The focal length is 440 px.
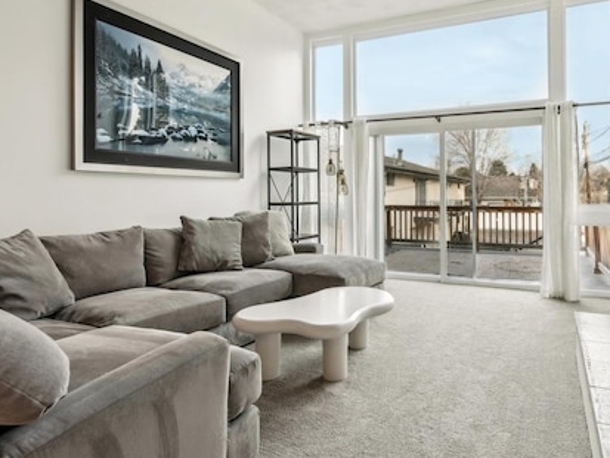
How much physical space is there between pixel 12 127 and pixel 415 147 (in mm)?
3743

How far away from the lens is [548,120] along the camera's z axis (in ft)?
13.1

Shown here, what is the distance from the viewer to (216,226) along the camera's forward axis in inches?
142

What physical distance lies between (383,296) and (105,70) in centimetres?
248

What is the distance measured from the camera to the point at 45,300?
2441mm

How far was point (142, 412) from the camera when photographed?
50.8 inches

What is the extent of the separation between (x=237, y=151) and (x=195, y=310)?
2.19 meters

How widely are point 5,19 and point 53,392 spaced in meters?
2.58

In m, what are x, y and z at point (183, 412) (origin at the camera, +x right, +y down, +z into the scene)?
(-0.34, 0.54, 1.39)

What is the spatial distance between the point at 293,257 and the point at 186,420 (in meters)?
2.57

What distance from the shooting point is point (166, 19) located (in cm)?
372

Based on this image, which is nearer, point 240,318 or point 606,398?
point 606,398

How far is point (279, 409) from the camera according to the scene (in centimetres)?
216

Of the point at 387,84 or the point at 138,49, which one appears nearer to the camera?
the point at 138,49

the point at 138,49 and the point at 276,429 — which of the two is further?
the point at 138,49

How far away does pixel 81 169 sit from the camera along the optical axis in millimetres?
3178

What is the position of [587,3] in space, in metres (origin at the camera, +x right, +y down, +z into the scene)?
(2.77, -2.22, 3.93)

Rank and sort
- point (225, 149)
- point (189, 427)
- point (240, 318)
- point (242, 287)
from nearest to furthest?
point (189, 427) < point (240, 318) < point (242, 287) < point (225, 149)

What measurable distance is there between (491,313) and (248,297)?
2.01 m

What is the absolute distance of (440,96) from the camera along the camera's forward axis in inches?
189

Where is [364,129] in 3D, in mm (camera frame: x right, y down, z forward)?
(699, -1155, 5030)

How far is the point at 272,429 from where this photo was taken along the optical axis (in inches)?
78.3

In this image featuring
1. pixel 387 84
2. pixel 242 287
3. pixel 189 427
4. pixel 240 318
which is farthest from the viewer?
pixel 387 84
